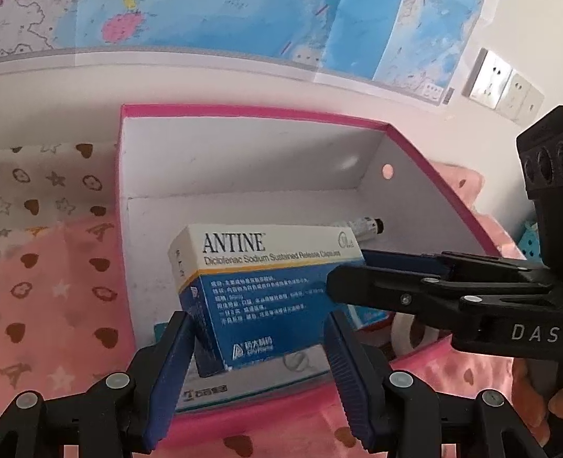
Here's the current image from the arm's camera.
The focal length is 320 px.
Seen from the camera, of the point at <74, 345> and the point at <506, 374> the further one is the point at <506, 374>.
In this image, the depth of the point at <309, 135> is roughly 0.324 metres.
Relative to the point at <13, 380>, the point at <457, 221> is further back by 0.131 metres.
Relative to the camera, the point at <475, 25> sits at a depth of 0.309 metres.
